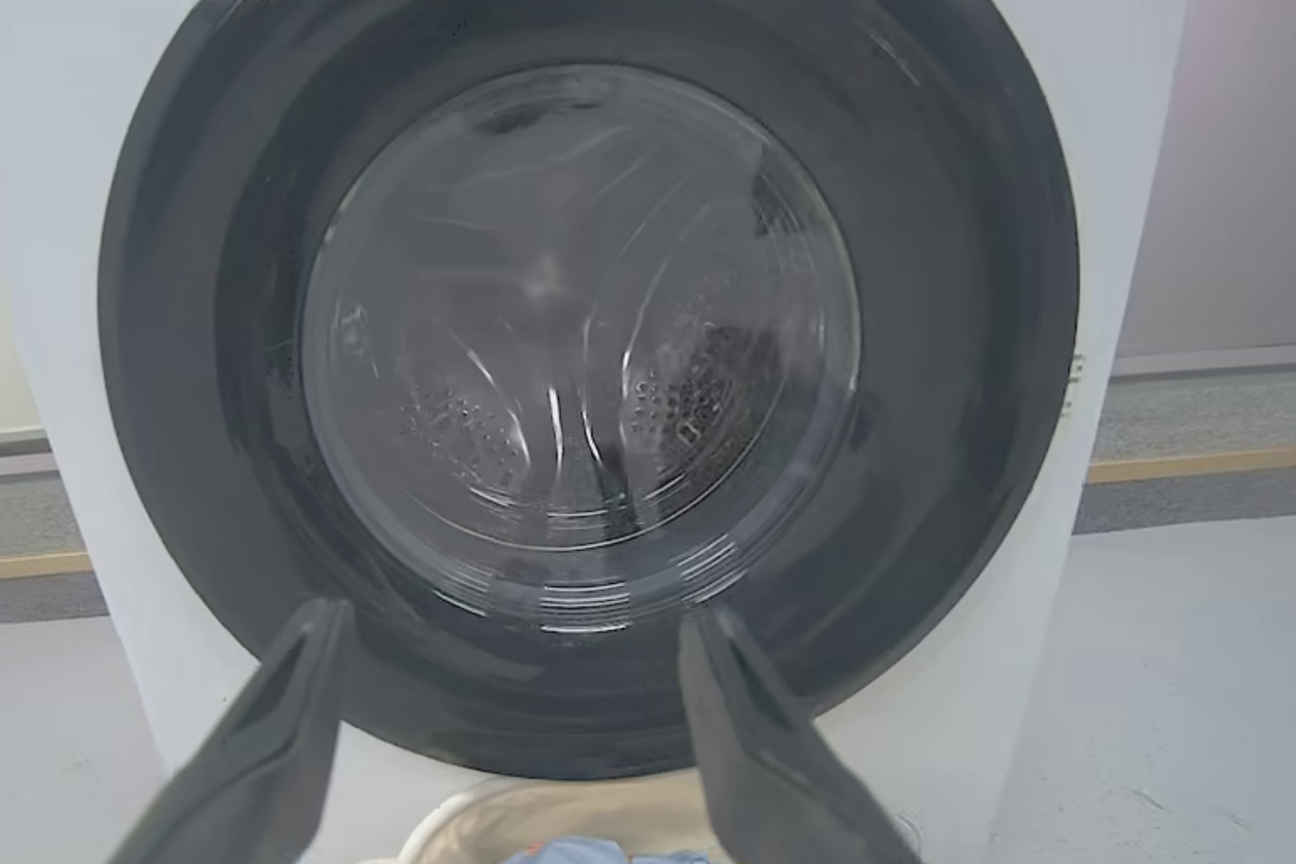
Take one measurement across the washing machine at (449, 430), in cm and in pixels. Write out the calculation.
Actual span ≈ 59.0 cm
Edge pixels: (47, 430), (1092, 430)
Span in pixels = 1092 - 47 = 1045 px
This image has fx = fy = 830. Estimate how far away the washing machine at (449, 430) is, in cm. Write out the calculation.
Distance = focal length * actual span / span in pixels = 830 * 59.0 / 1045 = 46.9 cm
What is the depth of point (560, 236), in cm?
43.6
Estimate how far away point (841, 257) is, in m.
0.411
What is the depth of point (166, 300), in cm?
39.7
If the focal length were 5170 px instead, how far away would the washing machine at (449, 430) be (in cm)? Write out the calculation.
Distance = focal length * actual span / span in pixels = 5170 * 59.0 / 1045 = 291.9 cm
